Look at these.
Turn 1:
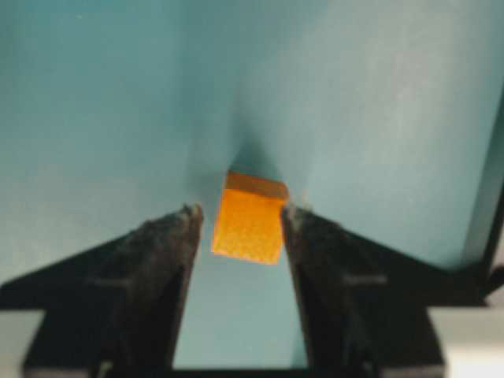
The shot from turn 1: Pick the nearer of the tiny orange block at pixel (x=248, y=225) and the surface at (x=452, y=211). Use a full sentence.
Of the tiny orange block at pixel (x=248, y=225) and the surface at (x=452, y=211), nearest the camera position is the tiny orange block at pixel (x=248, y=225).

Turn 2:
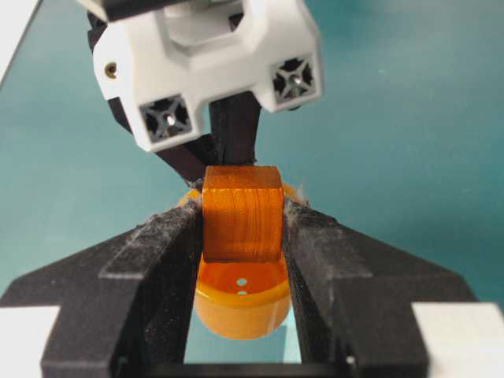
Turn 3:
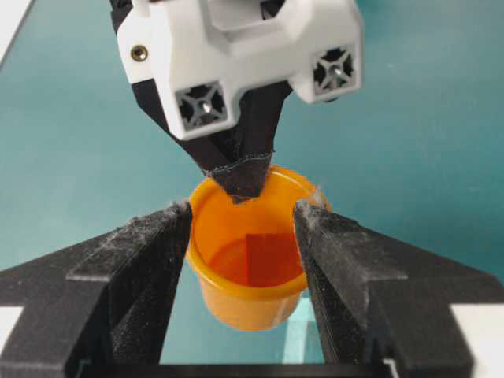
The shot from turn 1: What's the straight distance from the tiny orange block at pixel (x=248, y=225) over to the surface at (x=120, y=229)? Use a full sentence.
The distance from the tiny orange block at pixel (x=248, y=225) to the surface at (x=120, y=229) is 0.058 m.

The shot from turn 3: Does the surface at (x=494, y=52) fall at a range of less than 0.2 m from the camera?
No.

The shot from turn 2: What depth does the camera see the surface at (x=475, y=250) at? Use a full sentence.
The estimated depth of the surface at (x=475, y=250) from the camera is 0.301 m.

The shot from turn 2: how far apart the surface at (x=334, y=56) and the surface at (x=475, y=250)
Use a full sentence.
The real-world distance between the surface at (x=334, y=56) and the surface at (x=475, y=250) is approximately 0.191 m.

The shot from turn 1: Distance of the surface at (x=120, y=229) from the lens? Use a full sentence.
From where the picture was taken, the surface at (x=120, y=229) is about 0.204 m away.

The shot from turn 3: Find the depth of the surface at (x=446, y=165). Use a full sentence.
The distance between the camera and the surface at (x=446, y=165) comes out to 0.334 m.

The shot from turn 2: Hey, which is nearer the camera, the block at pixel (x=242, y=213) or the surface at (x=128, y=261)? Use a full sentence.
Between the surface at (x=128, y=261) and the block at pixel (x=242, y=213), the nearer to the camera turns out to be the surface at (x=128, y=261).

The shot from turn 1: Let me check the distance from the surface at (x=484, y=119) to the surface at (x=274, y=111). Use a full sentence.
The real-world distance between the surface at (x=484, y=119) and the surface at (x=274, y=111) is approximately 0.081 m.

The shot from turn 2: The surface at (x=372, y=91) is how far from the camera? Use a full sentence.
The distance from the camera to the surface at (x=372, y=91) is 0.382 m.

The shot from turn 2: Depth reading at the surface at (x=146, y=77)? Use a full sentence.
The surface at (x=146, y=77) has a depth from the camera of 0.096 m.

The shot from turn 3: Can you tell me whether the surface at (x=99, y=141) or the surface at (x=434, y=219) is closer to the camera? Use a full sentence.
Of the surface at (x=99, y=141) and the surface at (x=434, y=219), the camera is closer to the surface at (x=434, y=219).

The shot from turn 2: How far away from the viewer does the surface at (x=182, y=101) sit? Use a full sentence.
The surface at (x=182, y=101) lies at roughly 0.101 m from the camera.

